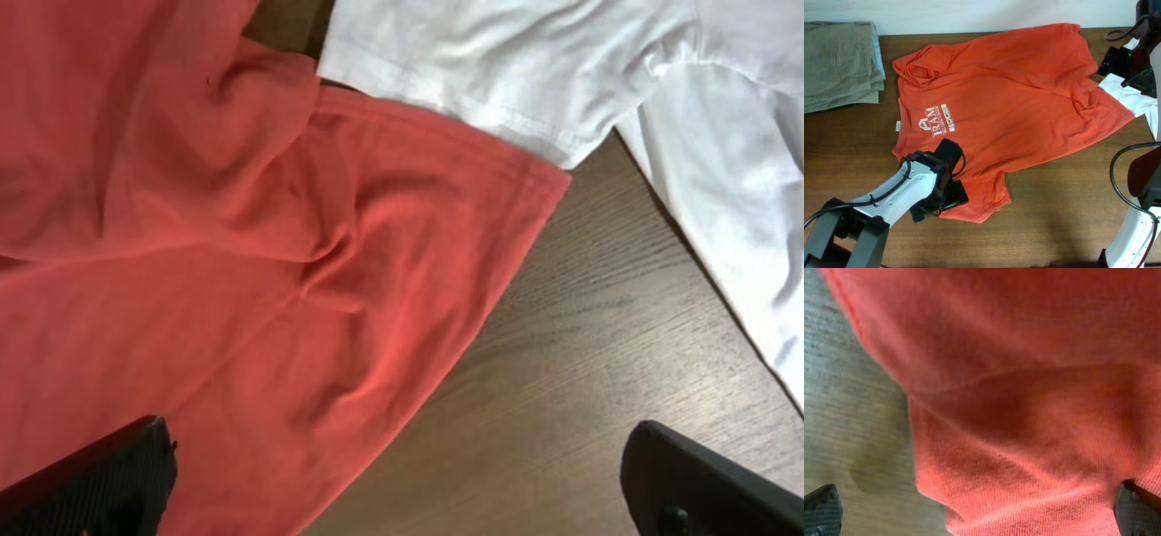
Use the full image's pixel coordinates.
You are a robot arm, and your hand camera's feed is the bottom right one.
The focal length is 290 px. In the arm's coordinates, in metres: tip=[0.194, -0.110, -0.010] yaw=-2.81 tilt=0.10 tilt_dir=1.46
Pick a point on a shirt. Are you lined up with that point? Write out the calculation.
Shirt: pixel (1051, 415)
Where the gripper would land: (978, 498)
Error right in the image ≈ 0.019 m
Error up in the image ≈ 0.034 m
Image right, in the arm's axes = (cos(yaw), sin(yaw)) = (cos(-2.81), sin(-2.81)) = (-0.946, -0.326)
Image up, in the arm's axes = (-sin(yaw), cos(yaw)) = (0.326, -0.946)
Move = error right × image right + error up × image up = 0.019 × (-0.946, -0.326) + 0.034 × (0.326, -0.946) = (-0.007, -0.038) m
New position = tip + move = (0.194, -0.110) + (-0.007, -0.038) = (0.187, -0.148) m
Distance to move = √((-0.007)² + (-0.038)²) = 0.039 m
Lined up (within 0.02 m)? 0.039 ≥ 0.02, so no
